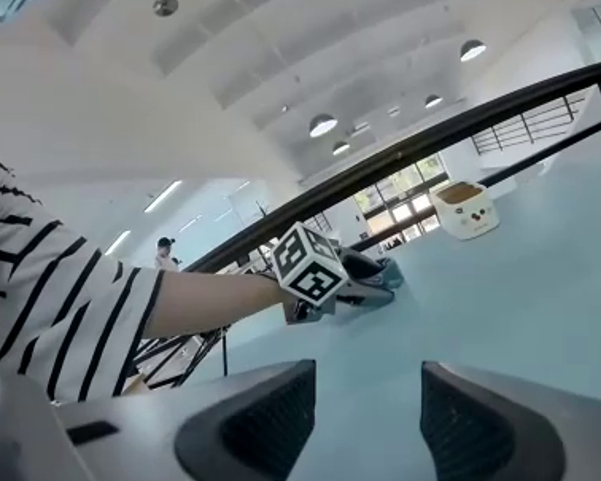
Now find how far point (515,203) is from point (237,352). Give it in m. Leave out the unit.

0.76

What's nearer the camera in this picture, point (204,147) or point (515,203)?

point (515,203)

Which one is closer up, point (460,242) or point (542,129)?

point (460,242)

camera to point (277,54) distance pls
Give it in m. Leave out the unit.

3.41

